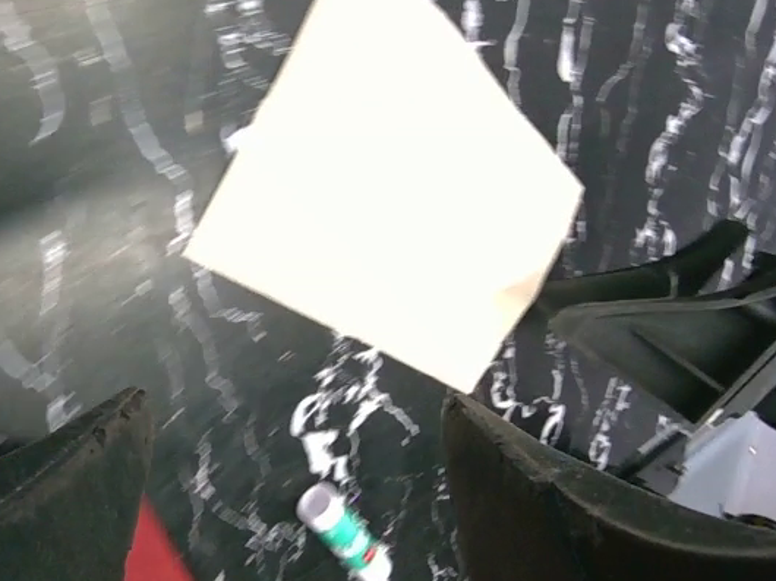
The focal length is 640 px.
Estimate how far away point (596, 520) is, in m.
0.074
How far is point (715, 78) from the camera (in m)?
0.413
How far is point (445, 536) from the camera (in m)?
0.419
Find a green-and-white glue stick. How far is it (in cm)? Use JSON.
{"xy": [330, 518], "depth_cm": 31.7}
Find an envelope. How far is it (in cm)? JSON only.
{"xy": [385, 221], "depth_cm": 29.2}
